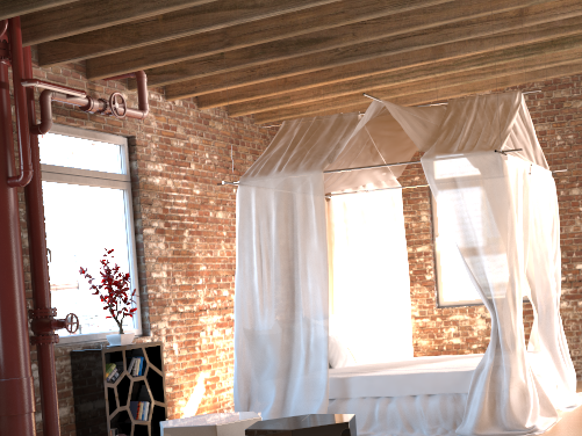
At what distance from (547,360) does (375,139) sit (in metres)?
2.52

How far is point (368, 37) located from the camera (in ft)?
28.2

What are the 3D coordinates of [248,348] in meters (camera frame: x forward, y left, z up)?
(8.29, 0.34, -1.05)

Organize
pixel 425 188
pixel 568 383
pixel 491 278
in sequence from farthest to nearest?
pixel 425 188 → pixel 568 383 → pixel 491 278

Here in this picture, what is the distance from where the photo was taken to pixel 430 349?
11.4m

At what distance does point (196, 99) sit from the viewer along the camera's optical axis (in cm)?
1064

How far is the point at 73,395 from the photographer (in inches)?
332

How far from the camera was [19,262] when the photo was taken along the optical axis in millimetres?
7594

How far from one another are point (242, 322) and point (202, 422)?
8.45 feet

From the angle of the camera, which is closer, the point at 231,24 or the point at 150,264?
the point at 231,24

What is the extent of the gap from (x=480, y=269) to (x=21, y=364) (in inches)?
132

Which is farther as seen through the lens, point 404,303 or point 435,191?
point 404,303

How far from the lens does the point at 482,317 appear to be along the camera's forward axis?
36.4 ft

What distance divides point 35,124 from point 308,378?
278 centimetres

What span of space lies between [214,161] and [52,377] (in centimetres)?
356

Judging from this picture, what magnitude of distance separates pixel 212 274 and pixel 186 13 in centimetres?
330

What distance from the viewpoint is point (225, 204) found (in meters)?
10.9

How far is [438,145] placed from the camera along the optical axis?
7915 mm

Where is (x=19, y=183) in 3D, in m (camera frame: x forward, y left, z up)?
(7.56, 1.87, 0.22)

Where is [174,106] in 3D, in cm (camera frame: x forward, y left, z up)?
(1025, 109, 106)

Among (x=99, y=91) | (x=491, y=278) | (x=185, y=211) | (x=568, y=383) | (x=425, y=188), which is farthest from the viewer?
(x=425, y=188)

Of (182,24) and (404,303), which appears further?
(404,303)

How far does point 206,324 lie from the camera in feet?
33.9
